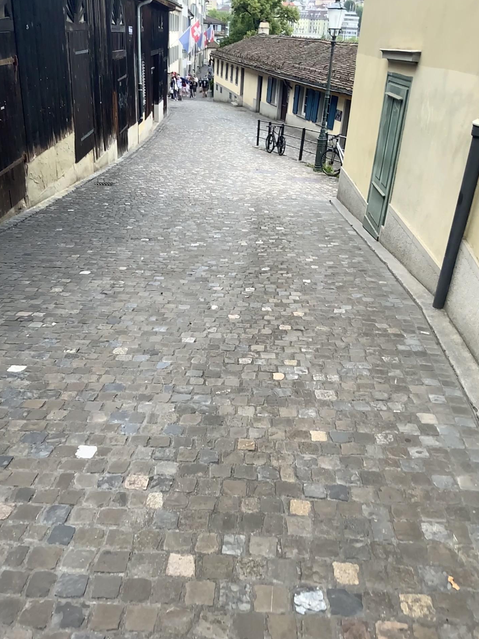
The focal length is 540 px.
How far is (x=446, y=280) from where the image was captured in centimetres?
423

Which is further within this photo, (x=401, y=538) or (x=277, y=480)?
(x=277, y=480)

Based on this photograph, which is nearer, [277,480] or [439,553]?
[439,553]

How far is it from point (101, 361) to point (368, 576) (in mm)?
2028

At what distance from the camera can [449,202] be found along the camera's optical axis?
4.41 m

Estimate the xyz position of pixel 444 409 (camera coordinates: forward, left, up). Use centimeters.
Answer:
(280, -107, -47)

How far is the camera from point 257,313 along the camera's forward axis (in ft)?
13.5

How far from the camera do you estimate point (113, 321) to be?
12.8 ft

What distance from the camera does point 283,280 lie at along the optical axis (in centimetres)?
496

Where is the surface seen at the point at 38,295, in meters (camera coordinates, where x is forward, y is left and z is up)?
(4.43, 1.66, 0.19)

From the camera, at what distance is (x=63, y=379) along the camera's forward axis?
3.02m

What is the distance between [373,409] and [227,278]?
8.11 ft

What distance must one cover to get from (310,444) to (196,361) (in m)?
1.06

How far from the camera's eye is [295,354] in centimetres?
345

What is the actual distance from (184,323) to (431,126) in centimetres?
292

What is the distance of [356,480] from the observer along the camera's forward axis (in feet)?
7.35

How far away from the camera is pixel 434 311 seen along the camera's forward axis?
4.23 m

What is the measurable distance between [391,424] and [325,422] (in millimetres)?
321

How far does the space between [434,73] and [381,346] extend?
9.17 feet

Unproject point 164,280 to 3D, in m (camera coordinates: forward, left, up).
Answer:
(4.85, 0.68, 0.35)
